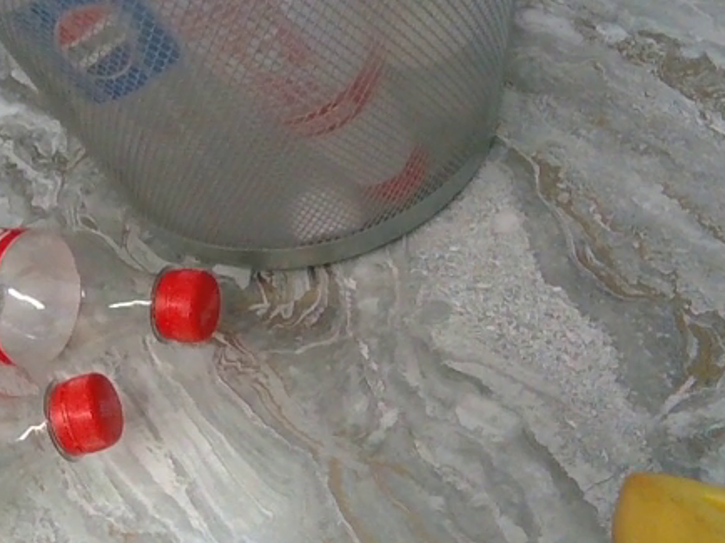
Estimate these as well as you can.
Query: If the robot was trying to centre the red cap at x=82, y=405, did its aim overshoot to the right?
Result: yes
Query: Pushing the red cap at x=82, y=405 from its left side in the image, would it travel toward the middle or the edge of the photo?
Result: the middle
